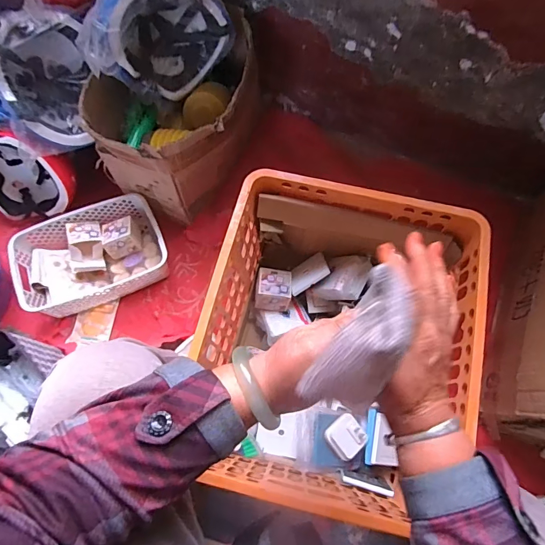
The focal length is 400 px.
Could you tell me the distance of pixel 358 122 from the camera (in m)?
0.960

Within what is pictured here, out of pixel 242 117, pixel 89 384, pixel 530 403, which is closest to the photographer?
pixel 89 384

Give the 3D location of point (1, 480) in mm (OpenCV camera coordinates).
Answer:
(-179, 139, 268)

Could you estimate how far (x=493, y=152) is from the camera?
85.8 centimetres

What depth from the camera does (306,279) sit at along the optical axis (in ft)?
2.627

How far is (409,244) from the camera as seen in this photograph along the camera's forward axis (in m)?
0.325

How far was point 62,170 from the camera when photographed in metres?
0.859

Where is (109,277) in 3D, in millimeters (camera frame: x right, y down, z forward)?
(-361, 13, 897)

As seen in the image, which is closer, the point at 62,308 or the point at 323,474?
the point at 323,474

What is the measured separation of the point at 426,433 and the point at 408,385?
48 millimetres

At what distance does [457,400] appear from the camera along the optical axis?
0.550 meters

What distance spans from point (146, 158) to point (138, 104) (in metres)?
0.224

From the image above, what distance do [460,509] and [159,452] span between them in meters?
0.223

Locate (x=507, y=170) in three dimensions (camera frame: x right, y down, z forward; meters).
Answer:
(0.522, -0.225, 0.865)

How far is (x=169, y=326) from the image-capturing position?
876 millimetres

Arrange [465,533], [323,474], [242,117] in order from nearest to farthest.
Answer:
[465,533] < [323,474] < [242,117]

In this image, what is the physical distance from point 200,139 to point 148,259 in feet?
1.000

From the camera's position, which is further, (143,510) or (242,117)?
(242,117)

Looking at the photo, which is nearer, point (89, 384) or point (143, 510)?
point (143, 510)

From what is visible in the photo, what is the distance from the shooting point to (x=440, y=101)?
826 millimetres

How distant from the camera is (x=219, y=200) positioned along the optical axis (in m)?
0.938

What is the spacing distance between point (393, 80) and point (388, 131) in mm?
139

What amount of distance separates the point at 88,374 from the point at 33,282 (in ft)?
1.958
